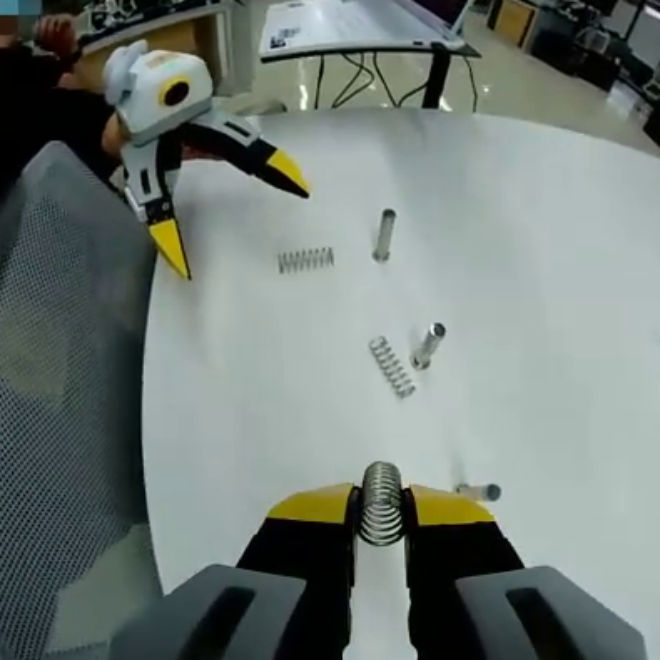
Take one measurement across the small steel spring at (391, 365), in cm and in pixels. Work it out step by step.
Actual span ≈ 5.4 cm
Endpoints: (375, 340), (409, 394)
Span in pixels = sqrt((409 - 375)^2 + (394 - 340)^2) = 64 px
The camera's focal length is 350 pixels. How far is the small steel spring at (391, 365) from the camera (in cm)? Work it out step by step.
Distance from the camera = focal length * actual span / span in pixels = 350 * 5.4 / 64 = 29.5 cm
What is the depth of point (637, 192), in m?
0.502
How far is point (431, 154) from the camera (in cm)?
43.9
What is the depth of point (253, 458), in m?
0.246
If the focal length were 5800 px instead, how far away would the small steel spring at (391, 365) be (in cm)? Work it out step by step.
Distance from the camera = focal length * actual span / span in pixels = 5800 * 5.4 / 64 = 489.4 cm
